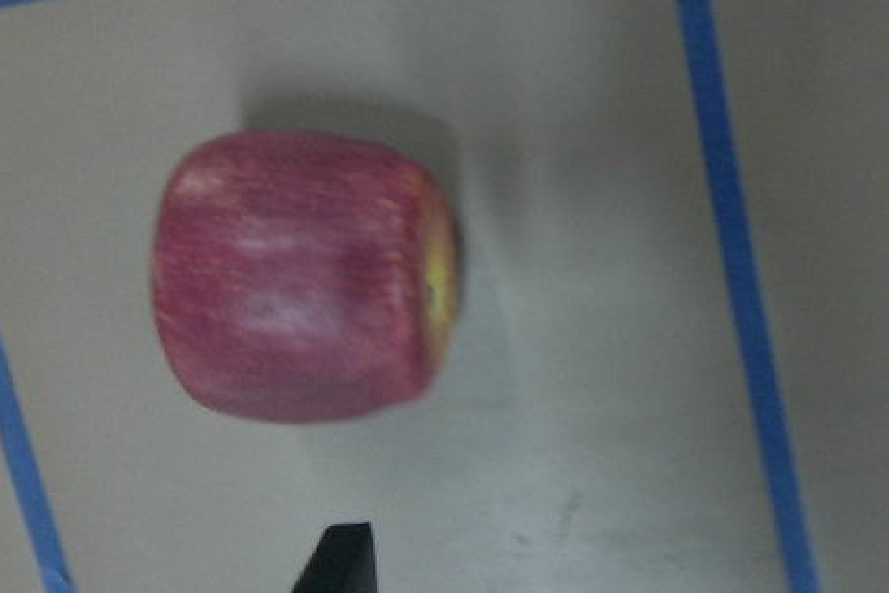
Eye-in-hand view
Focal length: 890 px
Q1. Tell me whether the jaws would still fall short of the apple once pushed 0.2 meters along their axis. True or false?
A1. False.

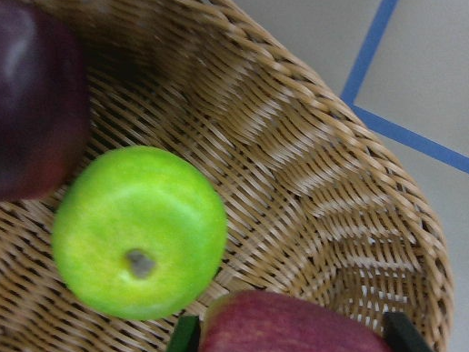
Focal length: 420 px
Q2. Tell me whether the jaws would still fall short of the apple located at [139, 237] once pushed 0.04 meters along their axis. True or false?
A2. False.

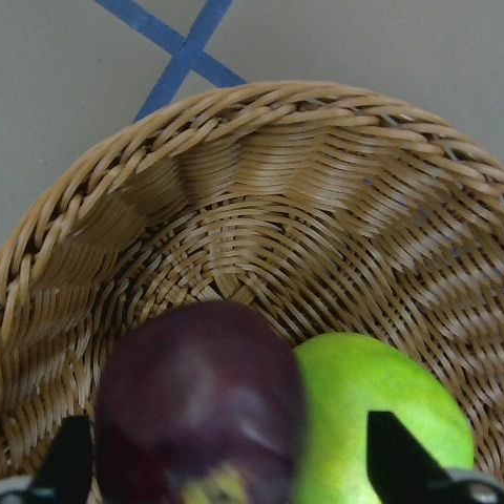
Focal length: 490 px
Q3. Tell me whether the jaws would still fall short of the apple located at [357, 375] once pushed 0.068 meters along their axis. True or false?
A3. False.

